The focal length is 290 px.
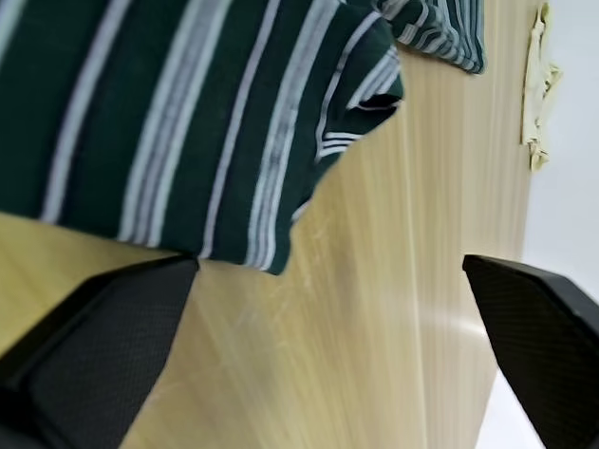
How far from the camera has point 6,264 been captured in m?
0.075

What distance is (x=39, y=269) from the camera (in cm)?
8.0

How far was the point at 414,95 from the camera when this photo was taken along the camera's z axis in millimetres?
196

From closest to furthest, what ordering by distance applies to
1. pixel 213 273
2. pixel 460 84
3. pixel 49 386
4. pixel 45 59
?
1. pixel 49 386
2. pixel 45 59
3. pixel 213 273
4. pixel 460 84

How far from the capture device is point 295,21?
0.344 feet

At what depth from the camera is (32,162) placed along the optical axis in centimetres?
7.4

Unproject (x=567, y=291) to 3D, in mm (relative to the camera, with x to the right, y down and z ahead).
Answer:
(59, 15, 61)

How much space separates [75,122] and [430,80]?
0.696 feet

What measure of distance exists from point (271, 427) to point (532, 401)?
0.123 metres

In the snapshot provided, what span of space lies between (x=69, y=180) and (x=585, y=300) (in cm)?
12.7

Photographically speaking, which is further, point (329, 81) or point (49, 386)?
point (329, 81)

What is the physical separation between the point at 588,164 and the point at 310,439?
712 mm

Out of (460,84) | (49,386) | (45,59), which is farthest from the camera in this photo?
(460,84)

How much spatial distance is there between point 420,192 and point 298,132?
142mm

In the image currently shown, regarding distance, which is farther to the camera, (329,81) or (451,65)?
(451,65)

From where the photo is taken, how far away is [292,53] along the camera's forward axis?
0.107 metres

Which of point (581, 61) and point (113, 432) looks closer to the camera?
point (113, 432)

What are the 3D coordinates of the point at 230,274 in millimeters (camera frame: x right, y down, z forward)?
(-28, 21, 118)

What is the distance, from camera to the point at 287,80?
109 mm

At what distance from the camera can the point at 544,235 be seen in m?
0.629

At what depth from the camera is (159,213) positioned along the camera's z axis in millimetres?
91

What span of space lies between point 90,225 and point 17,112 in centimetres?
3.1

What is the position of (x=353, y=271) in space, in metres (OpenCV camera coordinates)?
(0.034, 0.029, 0.177)
